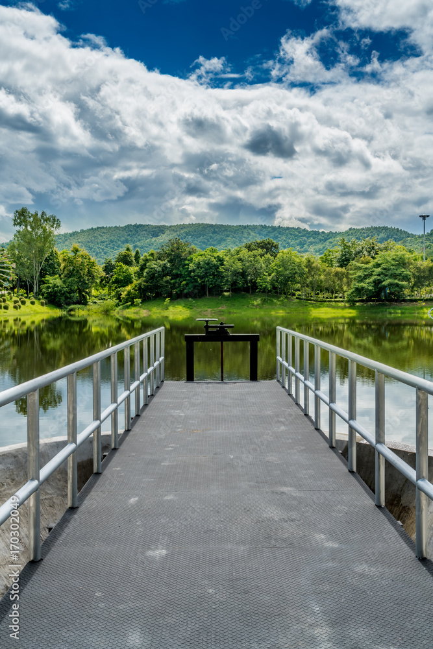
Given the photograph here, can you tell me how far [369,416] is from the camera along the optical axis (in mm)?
13406

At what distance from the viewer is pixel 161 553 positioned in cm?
270

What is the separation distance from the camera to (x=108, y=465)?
4.25 metres

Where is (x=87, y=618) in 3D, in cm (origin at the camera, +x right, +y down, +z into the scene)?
(-54, 124, 213)

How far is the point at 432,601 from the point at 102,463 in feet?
9.08

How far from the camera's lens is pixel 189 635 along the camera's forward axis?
79.7 inches

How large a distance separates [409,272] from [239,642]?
67.6 metres

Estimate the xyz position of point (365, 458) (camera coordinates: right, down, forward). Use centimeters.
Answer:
(183, 165, 620)

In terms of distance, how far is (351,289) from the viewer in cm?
6844

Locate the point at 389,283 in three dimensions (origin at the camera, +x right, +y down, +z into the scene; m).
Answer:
(21.59, -5.15, 63.06)

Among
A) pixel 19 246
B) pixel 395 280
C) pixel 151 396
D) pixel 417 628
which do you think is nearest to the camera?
pixel 417 628

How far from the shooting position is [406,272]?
6384 cm

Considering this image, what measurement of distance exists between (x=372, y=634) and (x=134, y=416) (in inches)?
177

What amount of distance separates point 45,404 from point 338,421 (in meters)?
8.43

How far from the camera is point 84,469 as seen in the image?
641cm

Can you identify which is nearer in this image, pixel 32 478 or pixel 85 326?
pixel 32 478

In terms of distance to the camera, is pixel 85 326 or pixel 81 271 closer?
pixel 85 326

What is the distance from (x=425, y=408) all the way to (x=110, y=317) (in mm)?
70246

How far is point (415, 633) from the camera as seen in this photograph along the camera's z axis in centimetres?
204

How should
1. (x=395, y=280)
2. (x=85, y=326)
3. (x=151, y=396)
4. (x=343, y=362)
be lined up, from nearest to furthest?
(x=151, y=396)
(x=343, y=362)
(x=85, y=326)
(x=395, y=280)

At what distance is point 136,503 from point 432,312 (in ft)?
207

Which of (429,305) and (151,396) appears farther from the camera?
(429,305)

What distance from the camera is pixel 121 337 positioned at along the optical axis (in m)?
35.8
